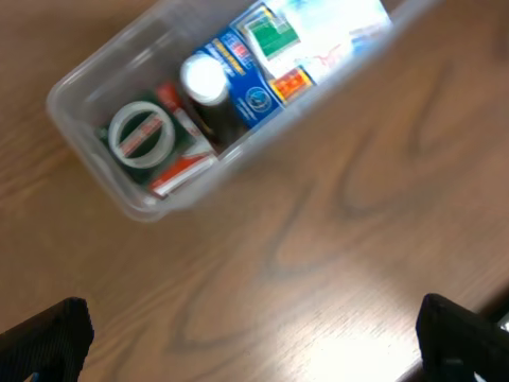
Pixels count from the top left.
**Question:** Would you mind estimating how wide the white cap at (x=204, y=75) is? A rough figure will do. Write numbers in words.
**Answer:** three centimetres

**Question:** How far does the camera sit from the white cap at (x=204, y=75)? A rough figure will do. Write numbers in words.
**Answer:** twenty-four centimetres

